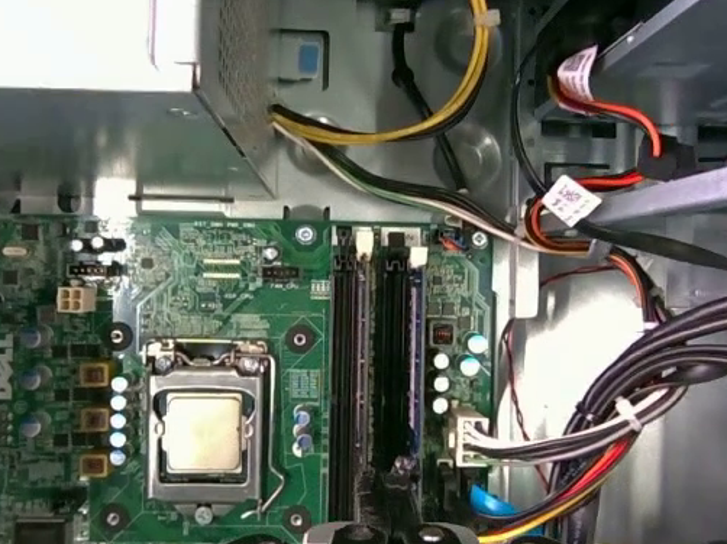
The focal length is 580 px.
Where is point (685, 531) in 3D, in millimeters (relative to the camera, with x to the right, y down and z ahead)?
(150, 121, 268)

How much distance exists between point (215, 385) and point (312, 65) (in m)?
0.14

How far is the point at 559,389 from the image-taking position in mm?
262

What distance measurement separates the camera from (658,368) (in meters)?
0.19

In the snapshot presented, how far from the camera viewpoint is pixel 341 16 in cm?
25.2

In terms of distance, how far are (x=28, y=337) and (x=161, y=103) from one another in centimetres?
16.6

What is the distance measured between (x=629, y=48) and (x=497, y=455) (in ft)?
0.46

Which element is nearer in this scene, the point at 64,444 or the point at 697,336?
the point at 697,336

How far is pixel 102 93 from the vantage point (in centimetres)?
9.8

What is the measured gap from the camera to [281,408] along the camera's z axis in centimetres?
23.8

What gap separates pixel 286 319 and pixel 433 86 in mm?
121

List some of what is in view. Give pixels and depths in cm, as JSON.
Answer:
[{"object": "green board", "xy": [222, 275], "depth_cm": 23.7}]

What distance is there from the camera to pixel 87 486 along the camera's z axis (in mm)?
233

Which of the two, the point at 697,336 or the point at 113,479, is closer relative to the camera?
the point at 697,336

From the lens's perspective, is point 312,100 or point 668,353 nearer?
point 668,353

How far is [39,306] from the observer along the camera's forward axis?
0.23 meters

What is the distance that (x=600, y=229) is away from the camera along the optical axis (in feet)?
0.59

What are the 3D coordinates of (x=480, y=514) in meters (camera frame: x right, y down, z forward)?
(0.043, 0.090, 0.214)
